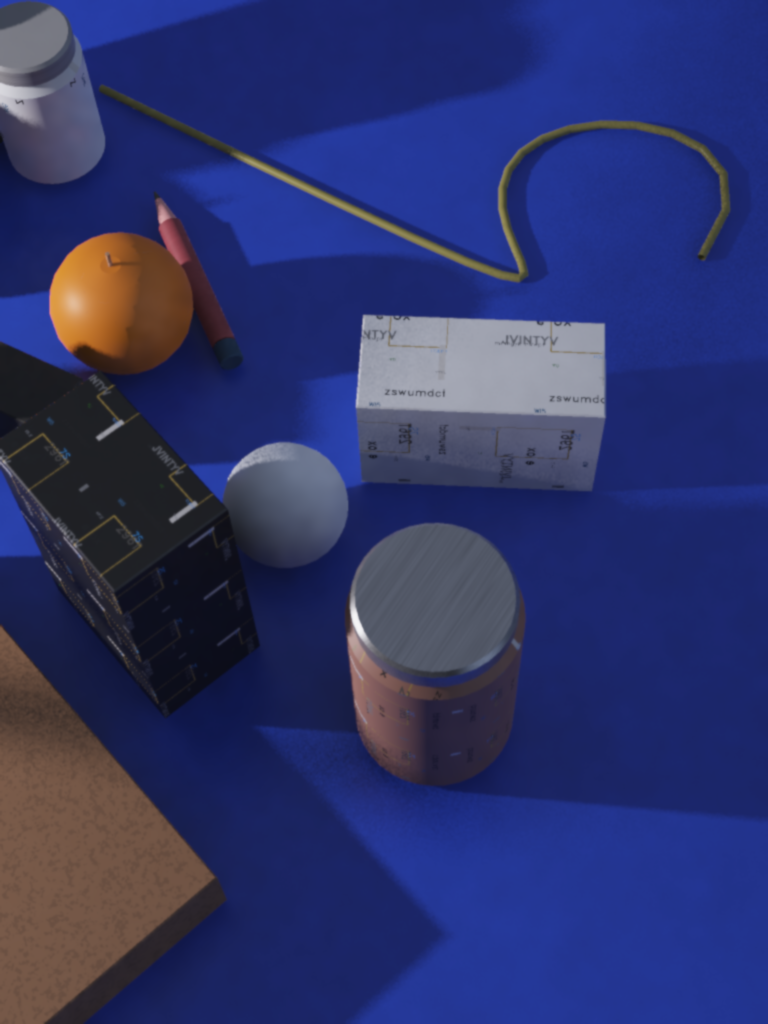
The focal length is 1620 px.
Question: Guess how far the box at pixel (x=480, y=402) is from the lens.
[a] 25.2 centimetres
[b] 45.8 centimetres
[c] 83.3 centimetres
Answer: [c]

Question: quick q: pixel (x=438, y=767) farther from cam than the marker at pixel (x=199, y=288)?
[a] Yes
[b] No
Answer: [b]

Question: I want to know how far the marker at pixel (x=199, y=288) is from the box at pixel (x=480, y=402).
[a] 21.1 centimetres
[b] 38.7 centimetres
[c] 11.6 centimetres
Answer: [a]

Question: Estimate, in the real 3D scene, the distance from pixel (x=410, y=595) to pixel (x=125, y=598).
[a] 12.6 centimetres
[b] 6.8 centimetres
Answer: [a]

Question: Say the depth of pixel (x=125, y=598).
[a] 124.3 centimetres
[b] 71.6 centimetres
Answer: [b]

Question: From the camera, how far is pixel (x=28, y=818)?
[a] 164.2 centimetres
[b] 77.6 centimetres
Answer: [b]

Question: pixel (x=19, y=520) further from lens than pixel (x=410, y=595)
[a] Yes
[b] No
Answer: [a]

Question: Which one's further back, pixel (x=421, y=1013) or pixel (x=65, y=70)?
[a] pixel (x=65, y=70)
[b] pixel (x=421, y=1013)
Answer: [a]

